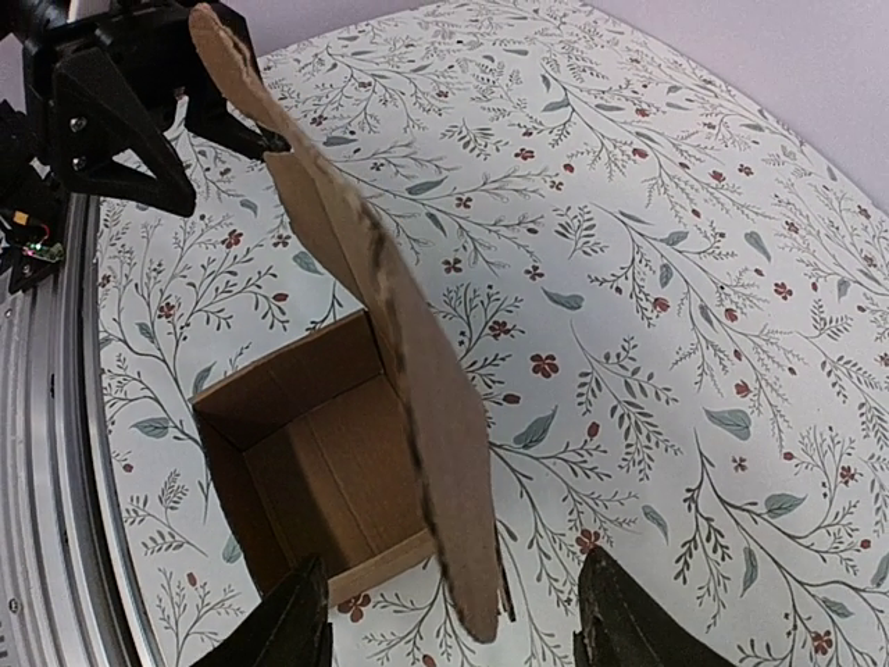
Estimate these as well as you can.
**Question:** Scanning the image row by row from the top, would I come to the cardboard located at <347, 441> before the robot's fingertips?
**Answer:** yep

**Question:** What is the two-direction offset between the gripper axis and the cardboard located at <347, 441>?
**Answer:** 55 mm to the left / 75 mm down

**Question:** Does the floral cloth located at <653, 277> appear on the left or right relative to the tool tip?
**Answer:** right

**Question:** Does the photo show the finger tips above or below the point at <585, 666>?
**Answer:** above

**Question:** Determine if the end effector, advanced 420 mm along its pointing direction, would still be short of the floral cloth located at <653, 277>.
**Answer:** nope

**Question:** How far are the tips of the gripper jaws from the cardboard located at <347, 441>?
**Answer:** 170 mm

